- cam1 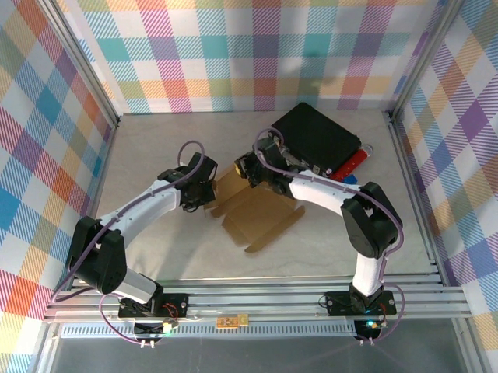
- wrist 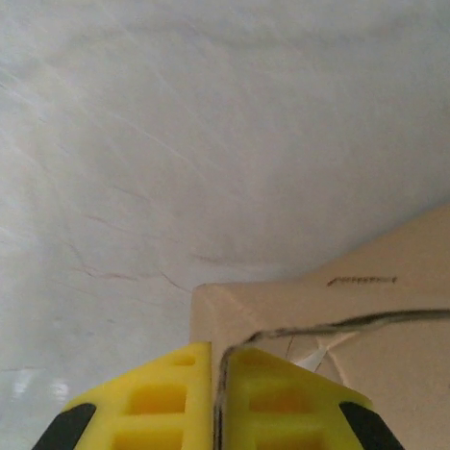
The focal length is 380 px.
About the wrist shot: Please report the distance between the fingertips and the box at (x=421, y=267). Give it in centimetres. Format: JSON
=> {"estimate_cm": 13.7}
